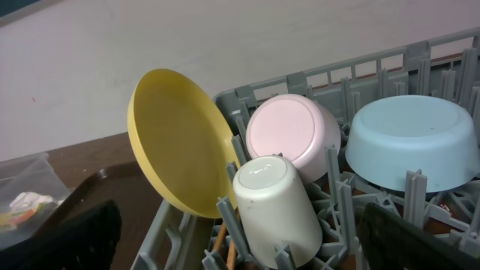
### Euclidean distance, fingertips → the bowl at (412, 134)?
201 mm

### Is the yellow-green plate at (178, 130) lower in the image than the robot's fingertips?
no

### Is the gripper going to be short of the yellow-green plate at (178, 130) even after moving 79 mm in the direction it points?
yes

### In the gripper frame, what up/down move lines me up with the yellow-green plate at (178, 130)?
46 mm down

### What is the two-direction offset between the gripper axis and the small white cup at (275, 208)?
30 mm right, 63 mm down

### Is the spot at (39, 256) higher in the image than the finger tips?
no

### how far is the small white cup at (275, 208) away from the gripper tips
105 mm

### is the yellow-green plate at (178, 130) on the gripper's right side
no

